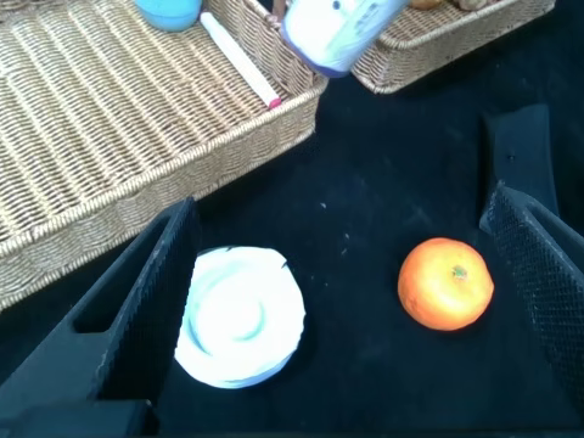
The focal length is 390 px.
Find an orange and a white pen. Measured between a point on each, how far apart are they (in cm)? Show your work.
Orange: pixel (445, 284), depth ≈ 30.4 cm
White pen: pixel (239, 61), depth ≈ 41.8 cm
Gap across the image ≈ 28.4 cm
Depth gap = 41.8 - 30.4 = 11.4 cm
Straight-line distance = √(gap across the image² + depth gap²) = √(28.4² + 11.4²) = 30.6 cm
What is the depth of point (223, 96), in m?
0.407
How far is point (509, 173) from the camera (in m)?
0.396
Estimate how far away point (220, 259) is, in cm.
30.5
